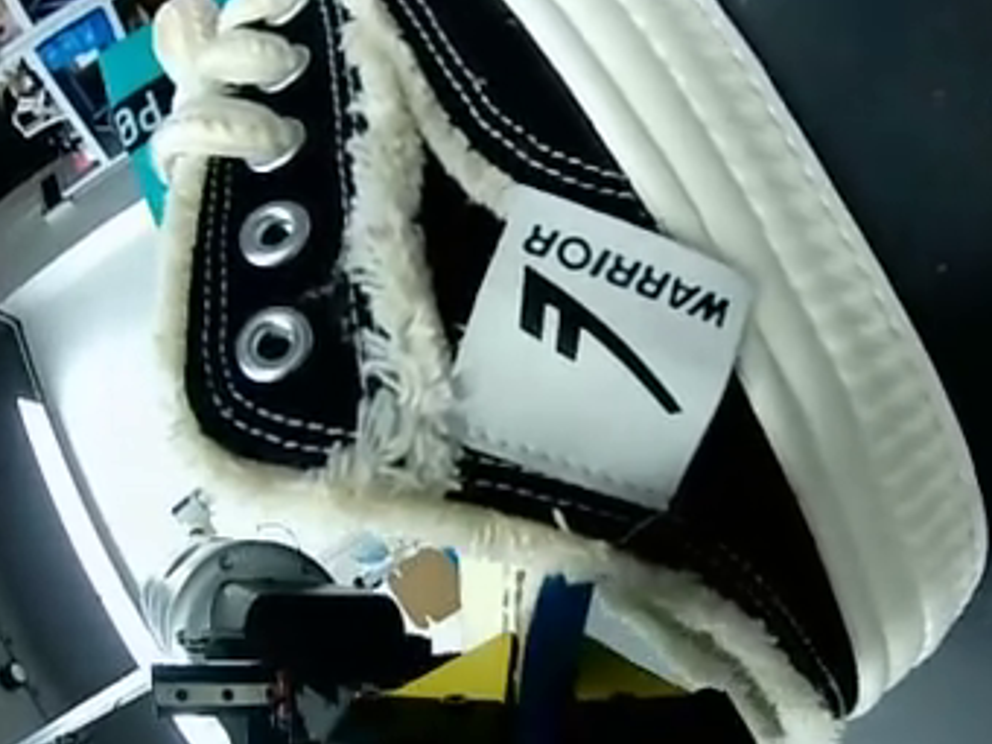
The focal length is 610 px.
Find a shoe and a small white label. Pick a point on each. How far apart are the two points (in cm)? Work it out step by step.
Shoe: pixel (532, 296), depth ≈ 8.1 cm
Small white label: pixel (602, 336), depth ≈ 8.1 cm
Gap across the image ≈ 1.1 cm
Depth gap = 8.1 - 8.1 = 0.0 cm
Distance = √(gap across the image² + depth gap²) = √(1.1² + 0.0²) = 1.1 cm
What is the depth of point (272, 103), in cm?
9.1
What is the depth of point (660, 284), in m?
0.081
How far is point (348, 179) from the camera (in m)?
0.086
